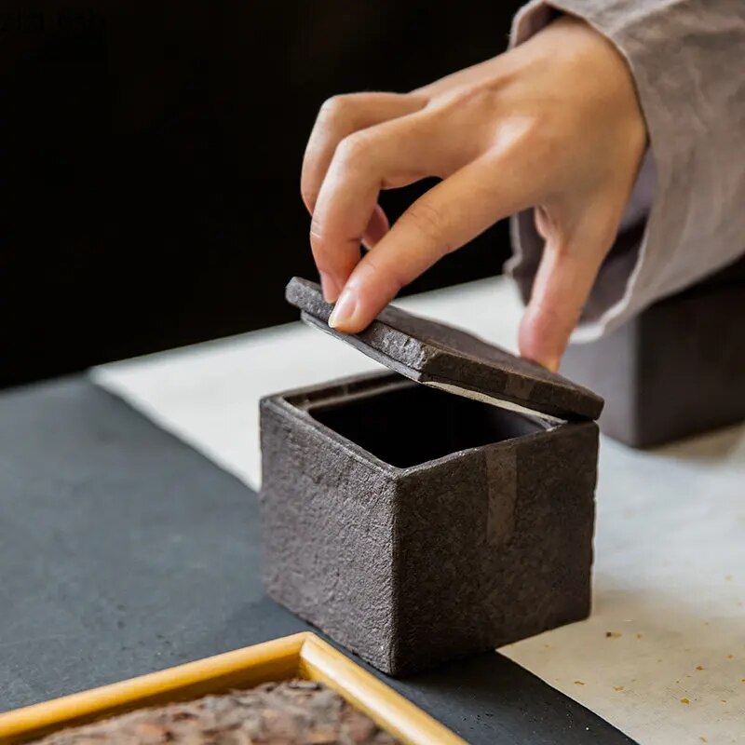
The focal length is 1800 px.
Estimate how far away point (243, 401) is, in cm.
77.8
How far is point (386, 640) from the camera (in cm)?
55.8
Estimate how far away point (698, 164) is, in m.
0.66
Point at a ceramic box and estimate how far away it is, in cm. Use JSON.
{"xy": [427, 495], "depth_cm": 54.3}
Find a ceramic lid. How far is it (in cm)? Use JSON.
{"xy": [451, 360], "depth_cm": 53.8}
